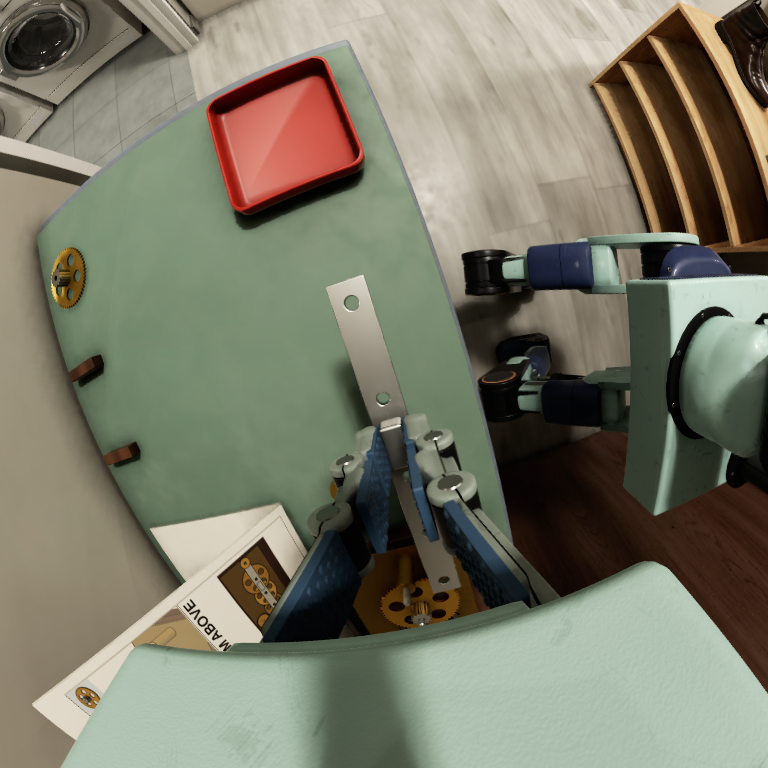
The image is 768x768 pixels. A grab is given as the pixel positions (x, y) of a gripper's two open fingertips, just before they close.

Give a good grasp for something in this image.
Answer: [[117, 437], [130, 466]]

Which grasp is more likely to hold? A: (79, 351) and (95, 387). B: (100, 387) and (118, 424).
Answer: A

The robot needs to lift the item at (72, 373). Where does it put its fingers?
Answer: [[83, 353], [94, 382]]

